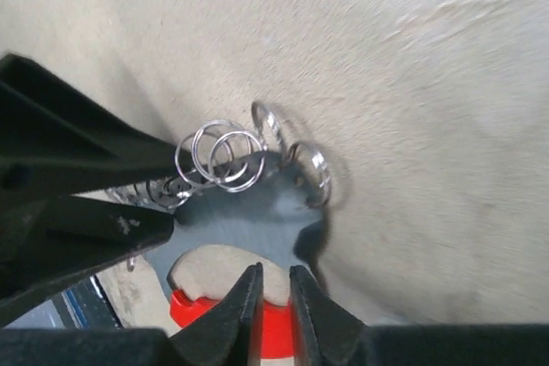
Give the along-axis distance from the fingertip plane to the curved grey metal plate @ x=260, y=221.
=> Around 3.5 cm forward.
